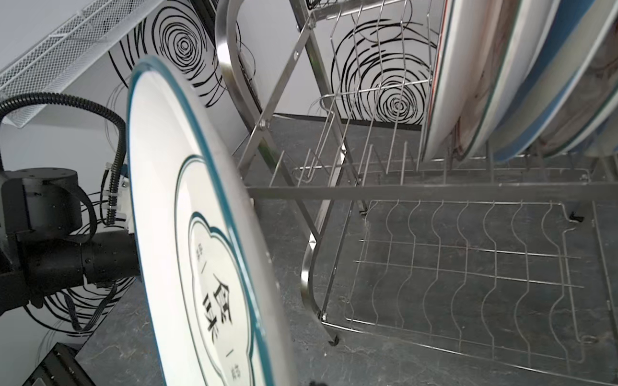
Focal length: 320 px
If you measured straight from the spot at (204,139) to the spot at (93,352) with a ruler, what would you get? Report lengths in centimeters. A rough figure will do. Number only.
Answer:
74
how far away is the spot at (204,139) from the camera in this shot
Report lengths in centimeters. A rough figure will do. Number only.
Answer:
7
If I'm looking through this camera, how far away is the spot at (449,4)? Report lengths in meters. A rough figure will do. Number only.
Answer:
0.16
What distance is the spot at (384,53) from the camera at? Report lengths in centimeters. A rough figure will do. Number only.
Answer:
68
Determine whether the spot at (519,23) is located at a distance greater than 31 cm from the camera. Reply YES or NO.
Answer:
NO.
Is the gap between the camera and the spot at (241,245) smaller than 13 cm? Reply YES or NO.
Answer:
YES.
